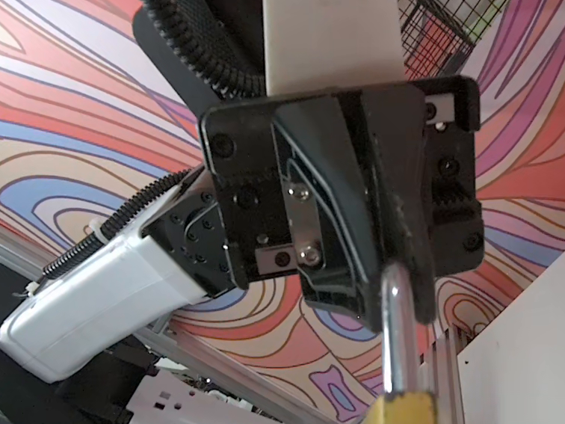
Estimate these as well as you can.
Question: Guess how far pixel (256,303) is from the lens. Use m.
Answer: 0.794 metres.

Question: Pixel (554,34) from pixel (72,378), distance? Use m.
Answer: 0.576 metres.

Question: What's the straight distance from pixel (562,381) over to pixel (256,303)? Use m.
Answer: 0.470 metres.

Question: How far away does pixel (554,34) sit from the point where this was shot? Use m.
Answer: 0.542 metres.

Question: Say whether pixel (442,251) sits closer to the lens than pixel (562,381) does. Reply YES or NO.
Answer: YES.

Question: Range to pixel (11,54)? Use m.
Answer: 0.710 metres.

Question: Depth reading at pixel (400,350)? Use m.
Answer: 0.094 metres.

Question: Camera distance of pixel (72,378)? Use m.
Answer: 0.428 metres.

